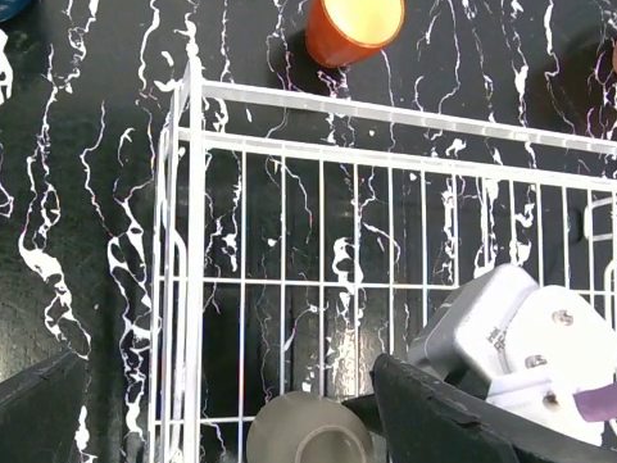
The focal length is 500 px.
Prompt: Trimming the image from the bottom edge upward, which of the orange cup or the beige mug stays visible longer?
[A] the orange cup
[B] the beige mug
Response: [A] the orange cup

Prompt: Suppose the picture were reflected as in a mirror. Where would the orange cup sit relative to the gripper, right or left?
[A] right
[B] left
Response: [B] left

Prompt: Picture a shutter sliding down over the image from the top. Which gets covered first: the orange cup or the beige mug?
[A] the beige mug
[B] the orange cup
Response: [B] the orange cup

